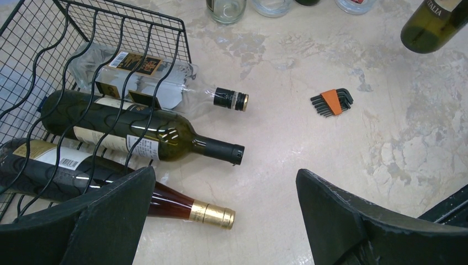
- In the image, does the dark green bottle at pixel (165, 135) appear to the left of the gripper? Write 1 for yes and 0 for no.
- 1
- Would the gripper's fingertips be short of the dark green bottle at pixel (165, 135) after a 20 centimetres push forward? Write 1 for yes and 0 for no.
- 0
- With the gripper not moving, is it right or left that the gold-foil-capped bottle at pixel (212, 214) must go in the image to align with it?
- right
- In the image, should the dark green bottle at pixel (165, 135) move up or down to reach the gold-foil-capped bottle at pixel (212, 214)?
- down
